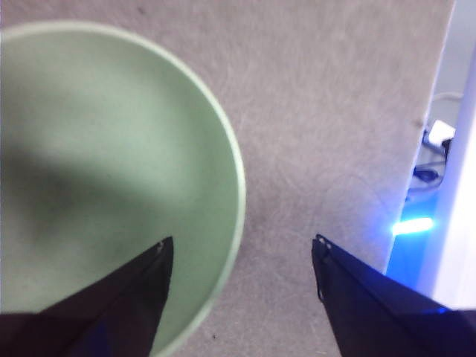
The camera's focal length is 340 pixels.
Operator: how far in front of the tool tip is the green bowl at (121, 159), along the approach
Report lengths in centimeters. No need to be exact. Digits only.
Robot: 10
Operator: Tell me how to nudge the arm so it's aiming right at the green bowl. Report lengths in centimeters. No need to be exact. Digits only. Positive means right and down.
Robot: [-8, -1]
